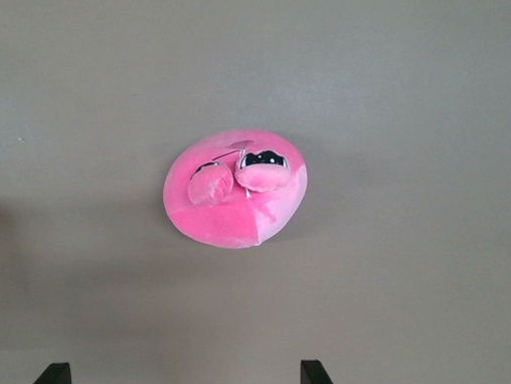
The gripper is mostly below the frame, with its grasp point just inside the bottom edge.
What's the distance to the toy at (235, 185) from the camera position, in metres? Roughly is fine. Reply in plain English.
About 0.42 metres.
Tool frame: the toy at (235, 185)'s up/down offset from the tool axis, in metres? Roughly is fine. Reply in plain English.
Estimate: 0.07 metres up.
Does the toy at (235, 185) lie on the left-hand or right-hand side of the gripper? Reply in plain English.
My answer: right.
